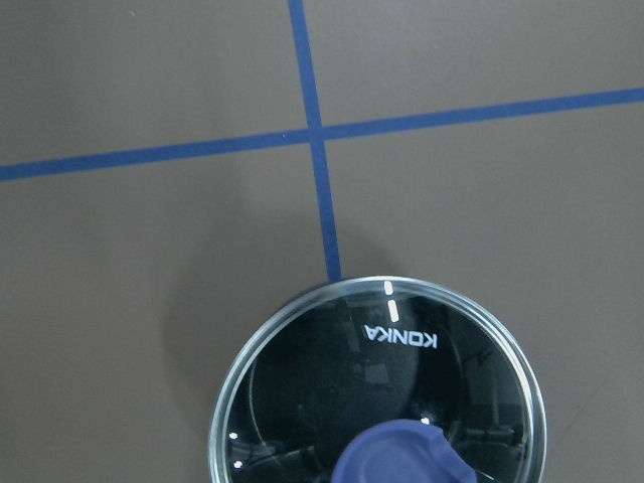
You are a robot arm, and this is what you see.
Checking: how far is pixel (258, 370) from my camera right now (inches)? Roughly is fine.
~10 inches

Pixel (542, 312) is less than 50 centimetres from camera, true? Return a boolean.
true

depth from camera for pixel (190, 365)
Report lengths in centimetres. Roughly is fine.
~32 centimetres

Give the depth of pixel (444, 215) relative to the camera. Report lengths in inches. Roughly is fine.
~13 inches

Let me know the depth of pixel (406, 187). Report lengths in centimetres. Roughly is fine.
~33 centimetres

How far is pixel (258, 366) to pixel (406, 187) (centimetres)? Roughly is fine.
~16 centimetres

